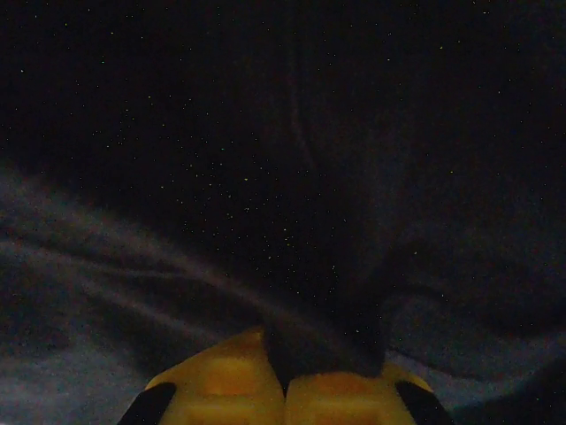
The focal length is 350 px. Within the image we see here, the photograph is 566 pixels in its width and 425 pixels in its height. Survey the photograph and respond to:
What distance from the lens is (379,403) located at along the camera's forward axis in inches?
2.27

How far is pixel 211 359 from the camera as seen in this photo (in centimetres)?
7.3

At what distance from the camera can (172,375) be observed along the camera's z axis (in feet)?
0.22

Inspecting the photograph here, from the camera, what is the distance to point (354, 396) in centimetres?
5.9

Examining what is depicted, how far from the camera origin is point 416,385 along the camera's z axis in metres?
0.06

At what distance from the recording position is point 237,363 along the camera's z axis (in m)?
0.07
